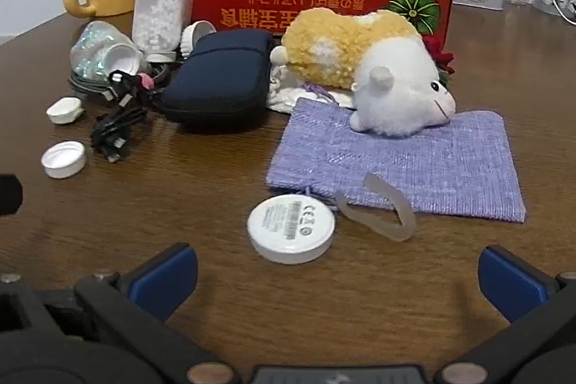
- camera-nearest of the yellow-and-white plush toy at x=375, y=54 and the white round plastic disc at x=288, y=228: white round plastic disc
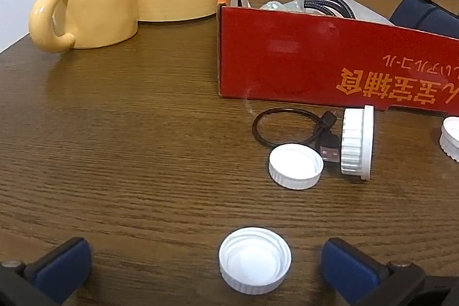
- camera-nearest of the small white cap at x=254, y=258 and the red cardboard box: small white cap
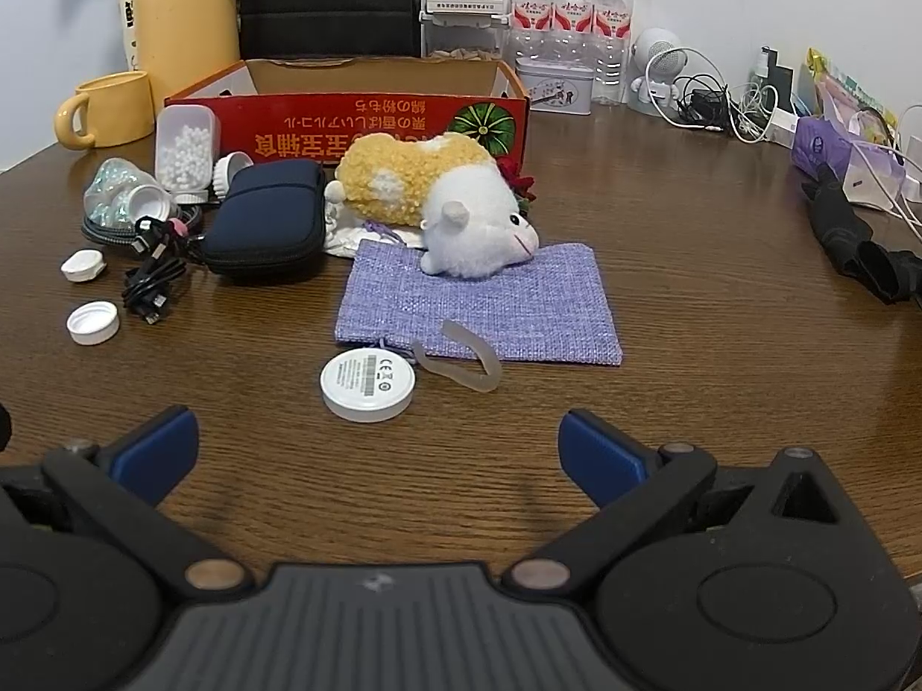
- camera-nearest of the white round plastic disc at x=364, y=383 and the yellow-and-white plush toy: white round plastic disc
